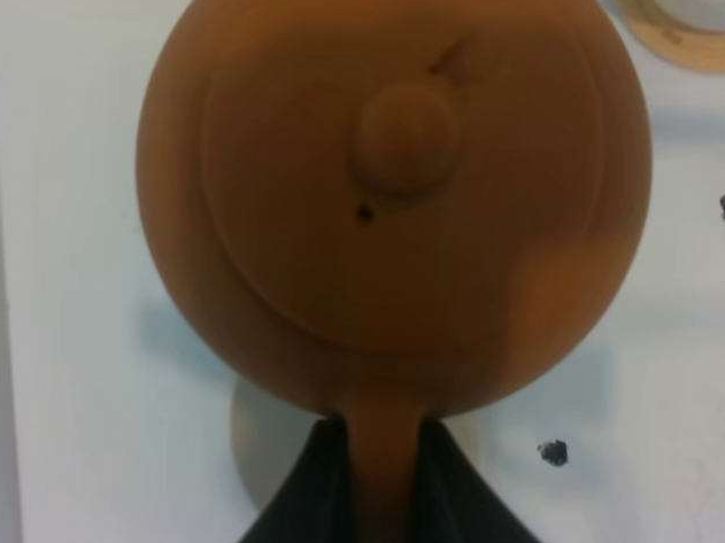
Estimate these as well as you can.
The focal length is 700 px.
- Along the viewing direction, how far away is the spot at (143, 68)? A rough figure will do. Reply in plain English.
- It's about 322mm away.
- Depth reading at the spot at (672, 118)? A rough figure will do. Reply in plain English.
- 222mm from the camera.
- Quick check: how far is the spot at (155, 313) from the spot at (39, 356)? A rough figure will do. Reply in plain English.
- It comes to 71mm.
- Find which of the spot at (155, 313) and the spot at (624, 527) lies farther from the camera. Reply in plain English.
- The spot at (155, 313), I'd say.
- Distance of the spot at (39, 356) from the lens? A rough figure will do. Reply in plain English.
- Roughly 351mm from the viewpoint.
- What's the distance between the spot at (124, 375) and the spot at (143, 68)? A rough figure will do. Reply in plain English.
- 145mm
